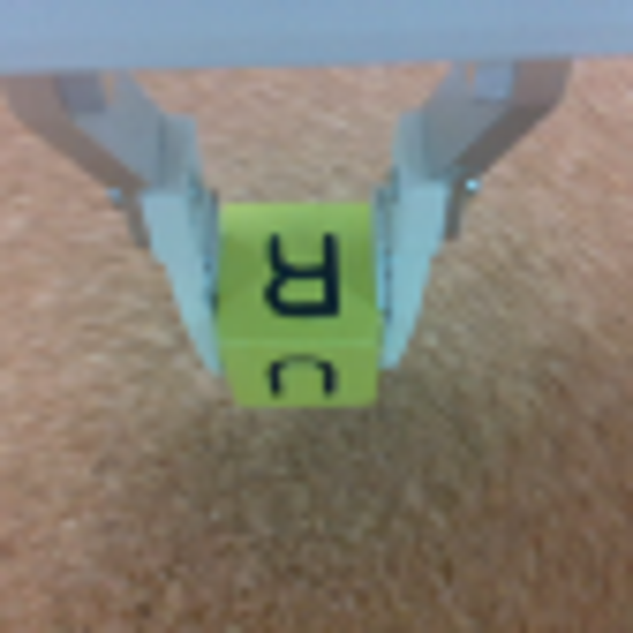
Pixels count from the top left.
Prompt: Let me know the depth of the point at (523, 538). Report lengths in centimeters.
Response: about 21.2 cm

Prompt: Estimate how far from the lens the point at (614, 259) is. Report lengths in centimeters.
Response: about 25.0 cm

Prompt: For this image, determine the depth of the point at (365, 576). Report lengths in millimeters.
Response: about 209 mm

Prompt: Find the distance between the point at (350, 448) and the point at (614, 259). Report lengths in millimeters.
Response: about 103 mm

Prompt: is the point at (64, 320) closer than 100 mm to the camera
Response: no

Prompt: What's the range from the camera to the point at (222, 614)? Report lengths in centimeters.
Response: about 20.5 cm

